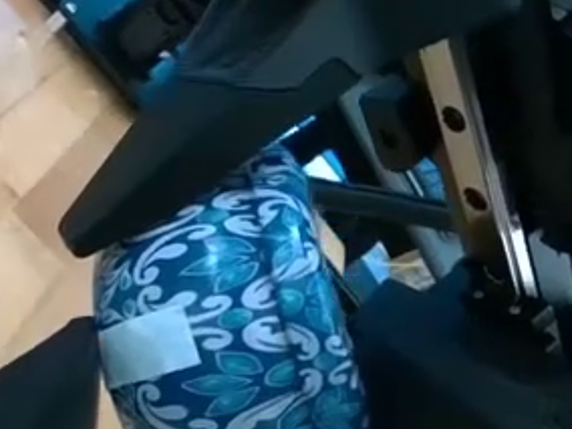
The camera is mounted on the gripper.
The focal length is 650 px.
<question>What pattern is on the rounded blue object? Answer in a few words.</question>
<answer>White swirls and teal leaf or petal shapes</answer>
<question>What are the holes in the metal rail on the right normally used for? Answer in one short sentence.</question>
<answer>They normally take screws or bolts that fasten the rail in place.</answer>
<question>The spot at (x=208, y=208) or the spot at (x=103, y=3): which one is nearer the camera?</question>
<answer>The spot at (x=208, y=208) is in front.</answer>
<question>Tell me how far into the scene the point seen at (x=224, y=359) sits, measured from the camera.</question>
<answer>The point seen at (x=224, y=359) sits about 0.095 m away.</answer>
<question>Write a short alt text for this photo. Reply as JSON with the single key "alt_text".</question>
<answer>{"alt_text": "Close view past dark gripper parts of a rounded patterned object with a pale patch on it, above a tan floor"}</answer>
